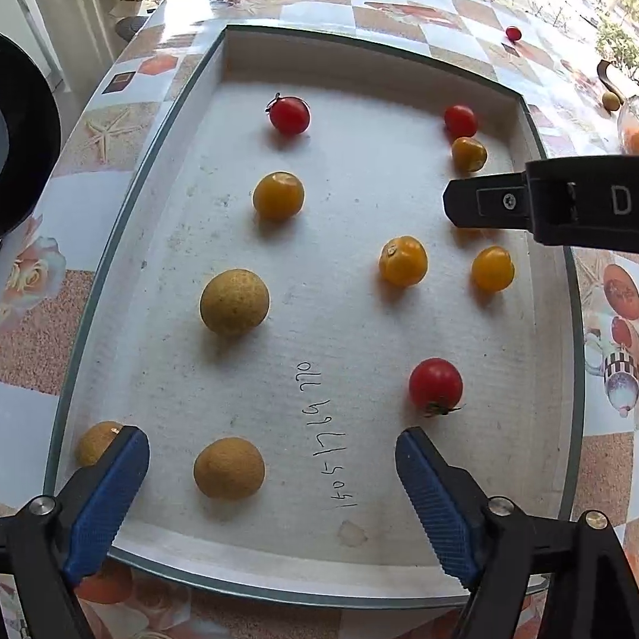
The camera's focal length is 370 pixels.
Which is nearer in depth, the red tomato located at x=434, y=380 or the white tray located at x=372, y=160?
The red tomato
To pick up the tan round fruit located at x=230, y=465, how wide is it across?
About 2.6 centimeters
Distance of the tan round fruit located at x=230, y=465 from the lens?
About 12.1 centimeters
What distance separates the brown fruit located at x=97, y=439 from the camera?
About 12.3 centimeters
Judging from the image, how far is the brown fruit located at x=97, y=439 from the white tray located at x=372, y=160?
About 19.2 centimeters
